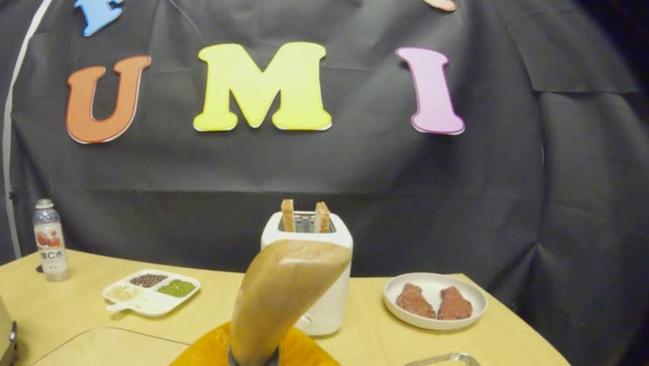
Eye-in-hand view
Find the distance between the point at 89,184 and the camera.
~57.4 cm
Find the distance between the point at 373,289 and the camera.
~54.0 cm
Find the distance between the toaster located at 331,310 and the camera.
~34.2 cm
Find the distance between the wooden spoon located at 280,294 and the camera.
~8.2 cm
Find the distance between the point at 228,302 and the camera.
~42.0 cm
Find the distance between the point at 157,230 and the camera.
~61.3 cm
